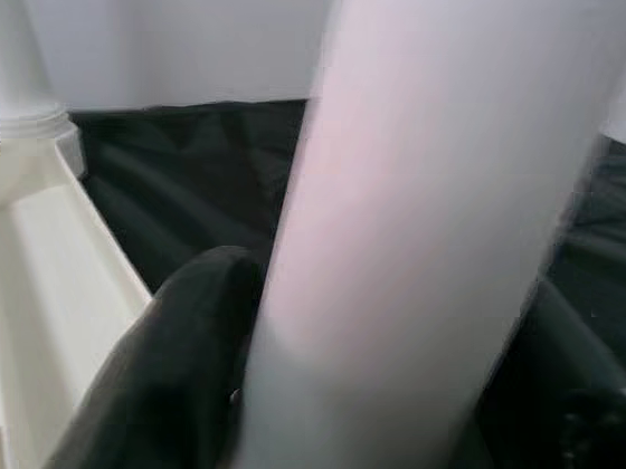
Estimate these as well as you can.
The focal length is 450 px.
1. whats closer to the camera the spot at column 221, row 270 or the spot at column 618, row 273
spot at column 221, row 270
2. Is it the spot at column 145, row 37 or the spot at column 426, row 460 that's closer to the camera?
spot at column 426, row 460
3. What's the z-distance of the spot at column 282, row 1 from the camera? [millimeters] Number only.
443
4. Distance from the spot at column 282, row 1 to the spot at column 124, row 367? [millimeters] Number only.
459
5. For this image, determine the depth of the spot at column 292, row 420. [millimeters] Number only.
61
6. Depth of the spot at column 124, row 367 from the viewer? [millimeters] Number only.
58
